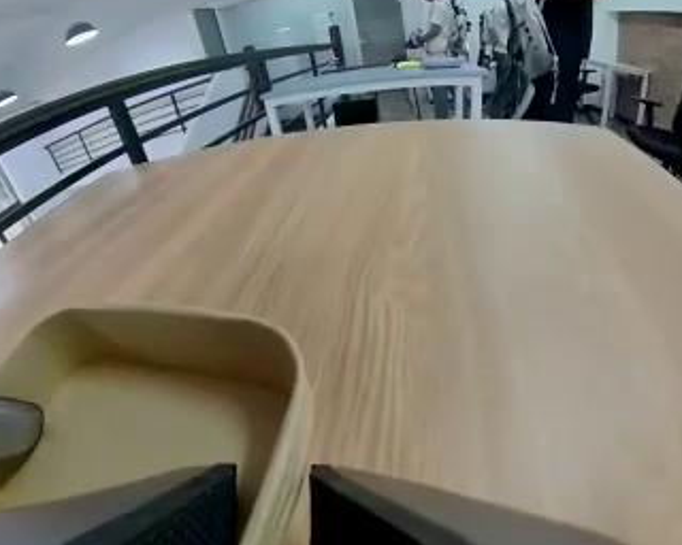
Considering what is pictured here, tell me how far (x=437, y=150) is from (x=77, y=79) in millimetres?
7055

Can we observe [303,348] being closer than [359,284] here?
Yes

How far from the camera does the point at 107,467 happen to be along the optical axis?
0.10 m

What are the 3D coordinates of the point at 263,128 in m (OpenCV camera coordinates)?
(-1.128, -2.251, 4.691)

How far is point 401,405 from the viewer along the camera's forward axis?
0.14 m

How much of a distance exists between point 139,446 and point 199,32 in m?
6.12

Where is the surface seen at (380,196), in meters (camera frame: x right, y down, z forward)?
(0.041, -0.077, 0.330)

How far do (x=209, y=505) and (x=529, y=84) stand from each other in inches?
86.31

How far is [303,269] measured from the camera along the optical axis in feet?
0.79

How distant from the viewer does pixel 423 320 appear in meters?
0.19

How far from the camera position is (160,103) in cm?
469.7

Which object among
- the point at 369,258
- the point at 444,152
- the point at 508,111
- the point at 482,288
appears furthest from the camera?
the point at 508,111

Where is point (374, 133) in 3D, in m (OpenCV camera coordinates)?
(0.061, -0.236, 0.537)

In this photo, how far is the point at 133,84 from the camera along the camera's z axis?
925mm

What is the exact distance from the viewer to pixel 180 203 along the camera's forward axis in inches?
16.07

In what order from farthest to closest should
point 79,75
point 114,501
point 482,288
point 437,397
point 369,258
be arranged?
1. point 79,75
2. point 369,258
3. point 482,288
4. point 437,397
5. point 114,501

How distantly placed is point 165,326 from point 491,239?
0.24 metres

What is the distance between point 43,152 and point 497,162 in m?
8.48

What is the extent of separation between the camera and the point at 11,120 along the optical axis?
1.764ft

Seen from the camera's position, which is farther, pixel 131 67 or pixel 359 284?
pixel 131 67

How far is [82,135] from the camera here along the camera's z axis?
4.94 m

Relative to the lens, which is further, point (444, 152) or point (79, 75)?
point (79, 75)

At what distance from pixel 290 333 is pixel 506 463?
0.13 metres
